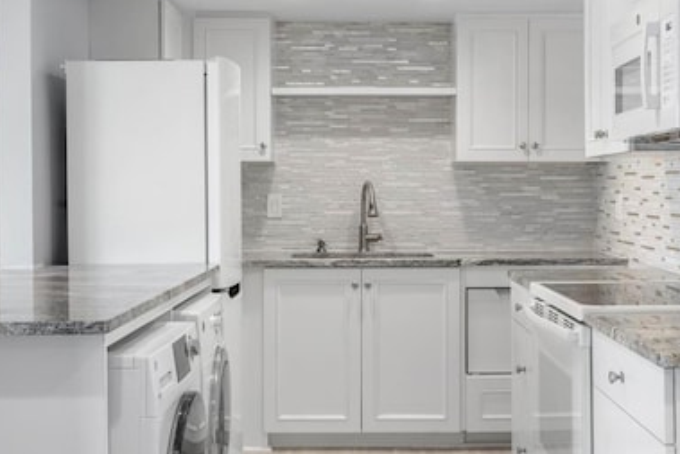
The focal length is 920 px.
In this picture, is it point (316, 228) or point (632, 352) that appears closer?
point (632, 352)

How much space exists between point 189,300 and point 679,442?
1734 millimetres

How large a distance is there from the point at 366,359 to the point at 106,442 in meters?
2.39

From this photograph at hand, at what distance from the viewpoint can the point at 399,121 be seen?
501 centimetres

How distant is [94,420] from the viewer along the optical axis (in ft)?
7.24

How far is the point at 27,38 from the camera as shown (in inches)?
138

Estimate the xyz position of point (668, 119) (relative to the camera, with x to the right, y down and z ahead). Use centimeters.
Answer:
(96, -31, 267)

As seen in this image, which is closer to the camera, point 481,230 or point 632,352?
point 632,352

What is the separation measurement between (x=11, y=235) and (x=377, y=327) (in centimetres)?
177

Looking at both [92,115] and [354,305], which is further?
[354,305]

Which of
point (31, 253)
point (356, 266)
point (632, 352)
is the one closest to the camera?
point (632, 352)

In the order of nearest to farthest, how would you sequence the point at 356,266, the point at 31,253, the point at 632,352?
the point at 632,352 < the point at 31,253 < the point at 356,266

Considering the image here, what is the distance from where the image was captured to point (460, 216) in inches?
197

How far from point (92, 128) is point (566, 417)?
2.09 metres

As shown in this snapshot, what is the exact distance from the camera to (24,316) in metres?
2.20

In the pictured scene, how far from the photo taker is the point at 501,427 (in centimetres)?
450

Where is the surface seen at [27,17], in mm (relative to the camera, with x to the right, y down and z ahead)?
(-1185, -798, 3487)

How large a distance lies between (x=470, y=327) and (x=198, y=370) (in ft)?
6.43

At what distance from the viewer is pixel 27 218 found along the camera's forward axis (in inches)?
140

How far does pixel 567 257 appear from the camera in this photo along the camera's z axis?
4.50 m

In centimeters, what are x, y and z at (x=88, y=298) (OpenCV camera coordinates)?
(-69, 20, 253)

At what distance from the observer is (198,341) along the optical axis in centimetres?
286

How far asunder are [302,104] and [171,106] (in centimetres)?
148
